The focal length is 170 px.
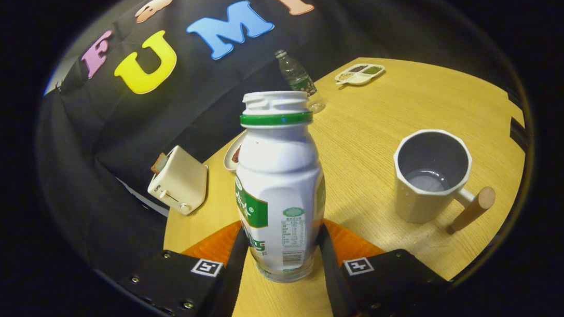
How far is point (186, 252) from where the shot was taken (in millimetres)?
79

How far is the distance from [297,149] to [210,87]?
687mm

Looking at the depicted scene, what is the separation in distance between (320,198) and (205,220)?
0.403 meters

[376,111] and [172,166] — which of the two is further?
[172,166]

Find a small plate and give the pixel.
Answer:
(234, 153)

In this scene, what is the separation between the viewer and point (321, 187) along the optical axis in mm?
98

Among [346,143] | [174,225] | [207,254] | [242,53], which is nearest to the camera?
[207,254]

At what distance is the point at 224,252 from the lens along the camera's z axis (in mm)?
87

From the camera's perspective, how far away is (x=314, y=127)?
0.413 m

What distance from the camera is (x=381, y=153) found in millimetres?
255

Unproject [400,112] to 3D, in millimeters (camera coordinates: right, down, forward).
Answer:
(252, -112, 287)

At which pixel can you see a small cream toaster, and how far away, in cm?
(180, 179), 39.4 cm

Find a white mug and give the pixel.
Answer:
(431, 174)

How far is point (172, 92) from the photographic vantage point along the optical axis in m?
0.547

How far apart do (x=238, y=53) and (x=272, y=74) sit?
0.624 ft

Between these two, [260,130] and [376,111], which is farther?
[376,111]

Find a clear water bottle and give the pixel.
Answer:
[299, 81]

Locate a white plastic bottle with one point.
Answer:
(281, 169)

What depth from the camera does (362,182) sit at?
239 mm

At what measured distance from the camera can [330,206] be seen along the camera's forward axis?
24.1 centimetres

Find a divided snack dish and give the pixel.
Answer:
(360, 73)

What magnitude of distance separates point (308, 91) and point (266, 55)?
1.294 feet

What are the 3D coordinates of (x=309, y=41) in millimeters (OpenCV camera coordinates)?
(127, -642, 622)
